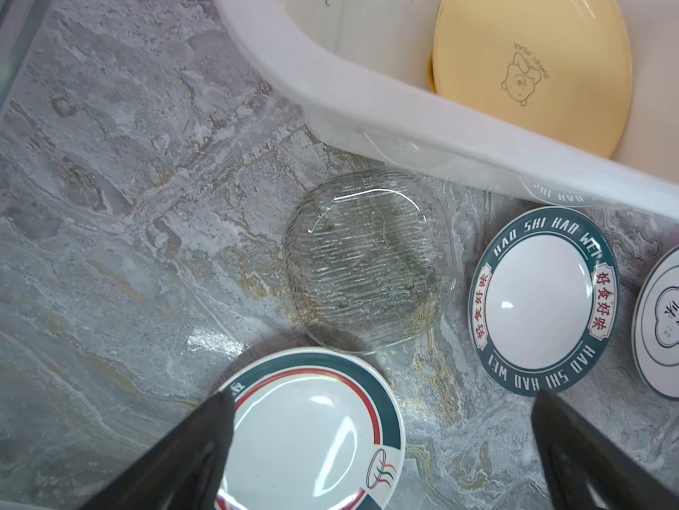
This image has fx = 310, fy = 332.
Increasing the gripper's distance from the lettered plate at (x=543, y=293) requires a lateral move to the left.
The sideways direction that takes the gripper toward the yellow plate at (x=531, y=55) is right.
the on-screen vertical direction for getting the yellow plate at (x=531, y=55) to the lettered plate at (x=543, y=293) is down
